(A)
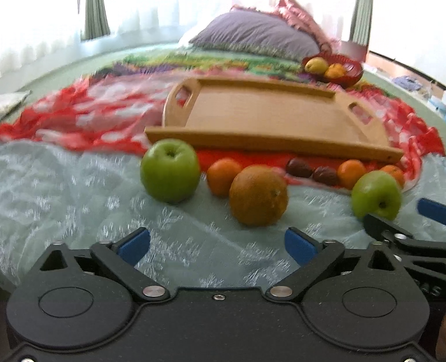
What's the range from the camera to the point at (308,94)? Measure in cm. 44.3
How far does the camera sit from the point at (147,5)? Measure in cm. 122.0
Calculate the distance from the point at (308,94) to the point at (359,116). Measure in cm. 13.4
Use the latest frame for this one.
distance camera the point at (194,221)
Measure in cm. 18.0
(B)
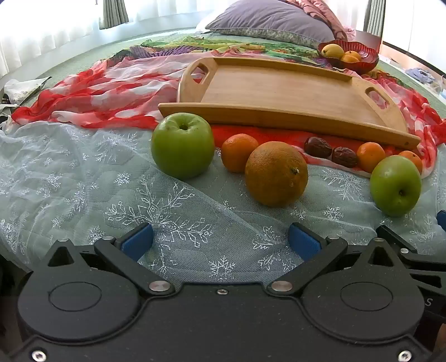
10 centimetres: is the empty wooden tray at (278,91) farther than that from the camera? yes
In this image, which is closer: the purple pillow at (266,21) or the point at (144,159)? point at (144,159)
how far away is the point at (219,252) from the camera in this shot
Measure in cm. 13.5
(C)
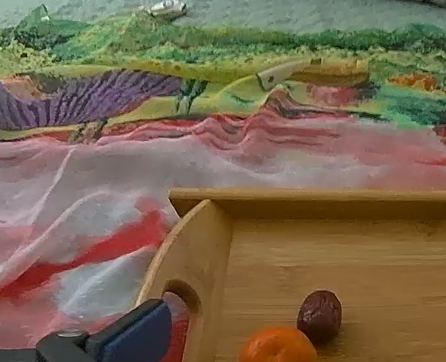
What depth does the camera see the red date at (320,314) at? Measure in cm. 23.4
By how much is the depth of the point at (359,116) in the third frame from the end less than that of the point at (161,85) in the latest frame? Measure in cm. 14.5
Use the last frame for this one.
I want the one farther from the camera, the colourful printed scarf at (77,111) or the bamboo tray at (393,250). colourful printed scarf
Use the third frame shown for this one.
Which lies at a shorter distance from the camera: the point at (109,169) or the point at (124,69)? point at (109,169)
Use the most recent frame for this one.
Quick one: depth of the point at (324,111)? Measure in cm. 43.6
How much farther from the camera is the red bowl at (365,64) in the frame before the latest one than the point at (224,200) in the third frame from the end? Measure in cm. 23.9
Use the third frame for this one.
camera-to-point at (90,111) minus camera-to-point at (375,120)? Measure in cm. 6.5
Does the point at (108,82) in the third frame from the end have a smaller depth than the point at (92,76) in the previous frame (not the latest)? no
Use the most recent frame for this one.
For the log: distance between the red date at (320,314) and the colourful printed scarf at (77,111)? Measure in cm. 34.5
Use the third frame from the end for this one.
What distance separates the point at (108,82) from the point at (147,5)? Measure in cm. 135.9
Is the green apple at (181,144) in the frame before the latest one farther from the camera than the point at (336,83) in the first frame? no
